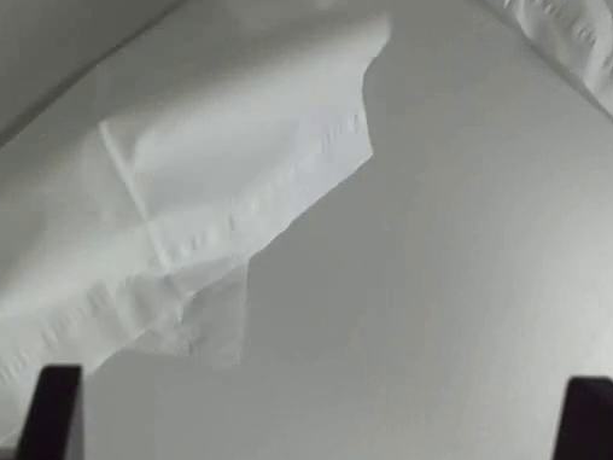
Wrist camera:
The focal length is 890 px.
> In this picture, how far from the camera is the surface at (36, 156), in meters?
Around 0.328 m
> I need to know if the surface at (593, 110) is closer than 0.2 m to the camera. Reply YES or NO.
NO
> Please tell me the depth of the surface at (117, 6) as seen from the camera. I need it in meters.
Around 0.346 m
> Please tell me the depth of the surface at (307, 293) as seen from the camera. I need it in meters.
Around 0.364 m
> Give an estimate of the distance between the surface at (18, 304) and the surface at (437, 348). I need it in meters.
Around 0.175 m
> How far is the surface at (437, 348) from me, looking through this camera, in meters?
Around 0.383 m
